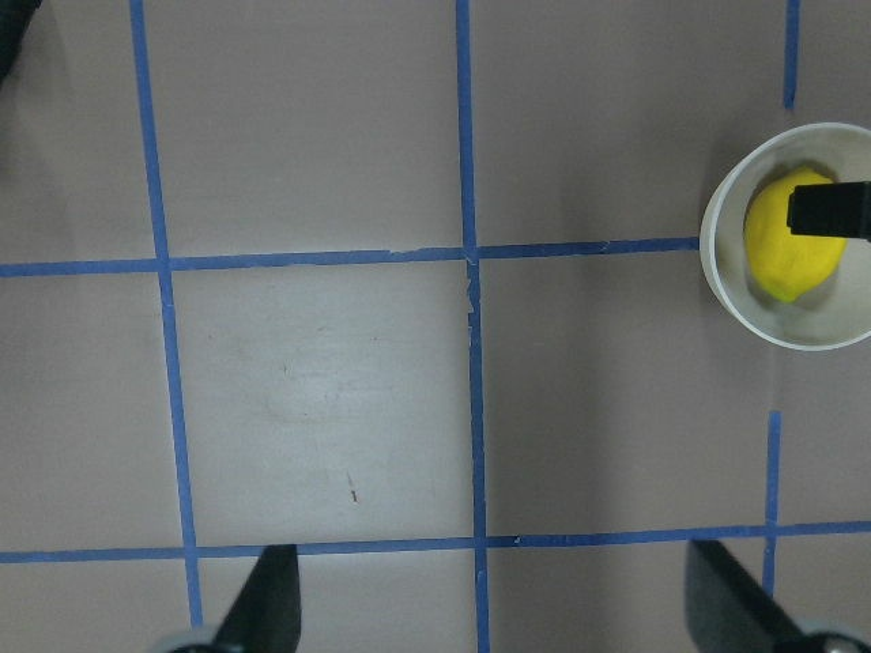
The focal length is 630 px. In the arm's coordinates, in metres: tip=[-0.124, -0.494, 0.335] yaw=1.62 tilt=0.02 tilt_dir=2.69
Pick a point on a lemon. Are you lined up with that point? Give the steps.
Lemon: pixel (791, 264)
Where the gripper would land: (455, 358)
Offset right in the image ≈ 0.232 m
Offset up in the image ≈ 0.069 m
Image right, in the arm's axes = (cos(yaw), sin(yaw)) = (cos(1.62), sin(1.62)) = (-0.049, 0.999)
Image up, in the arm's axes = (-sin(yaw), cos(yaw)) = (-0.999, -0.049)
Move = offset right × image right + offset up × image up = 0.232 × (-0.049, 0.999) + 0.069 × (-0.999, -0.049) = (-0.080, 0.228) m
New position = tip + move = (-0.124, -0.494) + (-0.080, 0.228) = (-0.204, -0.266) m
Distance to move = √((-0.080)² + 0.228²) = 0.242 m
Lined up (within 0.02 m)? 0.242 ≥ 0.02, so no
